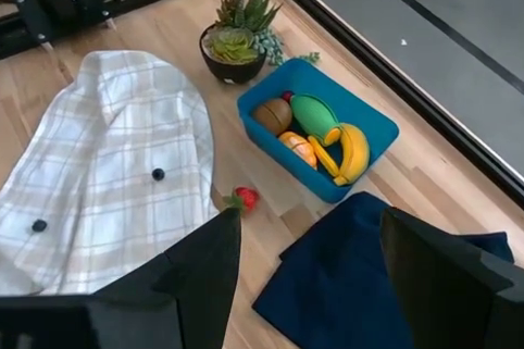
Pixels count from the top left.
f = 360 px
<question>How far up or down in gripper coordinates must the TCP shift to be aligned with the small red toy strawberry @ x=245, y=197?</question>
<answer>13.7 centimeters down.</answer>
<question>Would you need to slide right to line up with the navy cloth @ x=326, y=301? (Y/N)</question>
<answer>Y.</answer>
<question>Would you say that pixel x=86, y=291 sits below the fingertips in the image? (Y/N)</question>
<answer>Y.</answer>
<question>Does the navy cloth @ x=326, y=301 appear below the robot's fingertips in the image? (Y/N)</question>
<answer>Y.</answer>
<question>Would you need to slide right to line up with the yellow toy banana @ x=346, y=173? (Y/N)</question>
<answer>Y.</answer>
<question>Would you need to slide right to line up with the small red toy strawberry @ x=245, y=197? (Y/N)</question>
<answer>N.</answer>
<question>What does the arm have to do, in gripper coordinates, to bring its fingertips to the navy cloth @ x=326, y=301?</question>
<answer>3.9 centimeters right, 23.1 centimeters down and 22.0 centimeters forward.</answer>
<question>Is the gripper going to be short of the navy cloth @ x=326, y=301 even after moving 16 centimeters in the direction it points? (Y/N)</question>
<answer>Y.</answer>
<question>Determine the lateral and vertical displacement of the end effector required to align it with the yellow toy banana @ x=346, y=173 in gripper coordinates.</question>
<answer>7.2 centimeters right and 12.0 centimeters down.</answer>
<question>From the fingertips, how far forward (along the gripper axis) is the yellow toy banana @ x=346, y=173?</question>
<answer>33.0 centimeters.</answer>
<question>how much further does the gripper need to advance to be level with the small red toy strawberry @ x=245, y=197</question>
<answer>29.3 centimeters.</answer>
